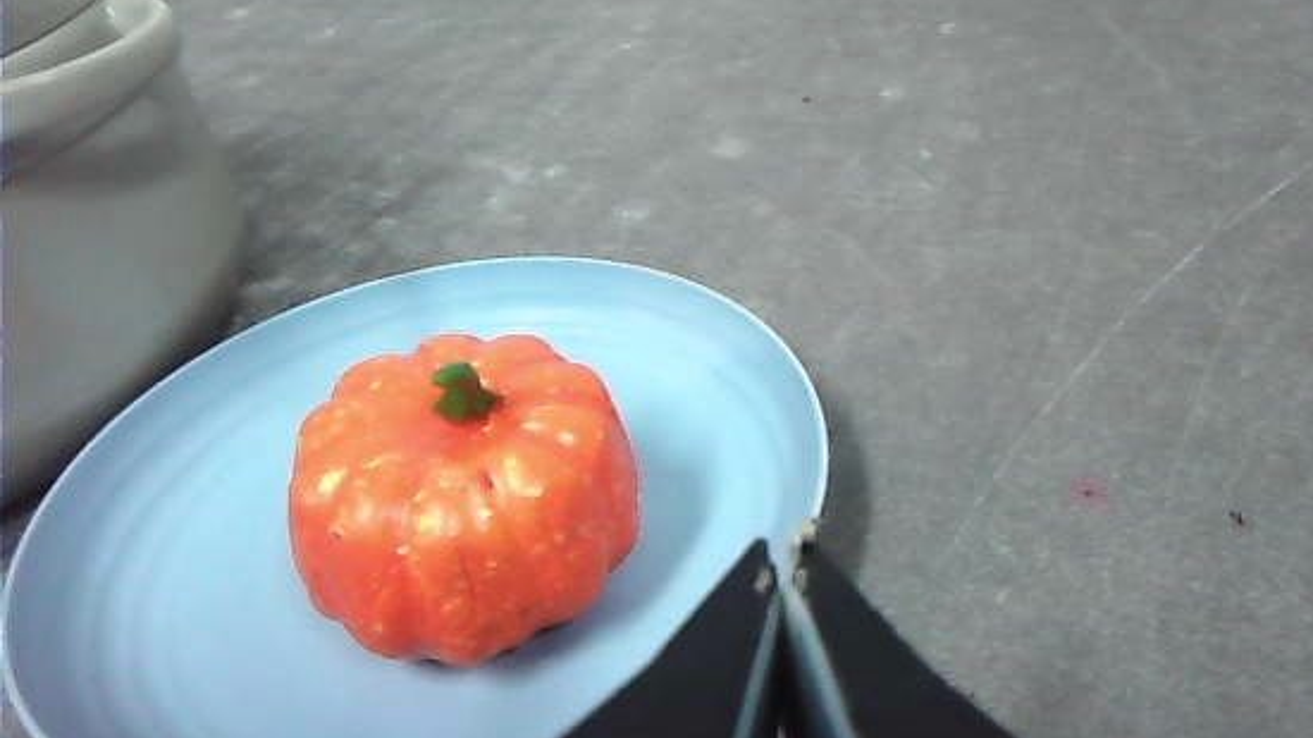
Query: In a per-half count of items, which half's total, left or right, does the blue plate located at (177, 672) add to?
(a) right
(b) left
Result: b
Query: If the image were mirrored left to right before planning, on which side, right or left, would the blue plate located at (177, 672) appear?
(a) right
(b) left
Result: a
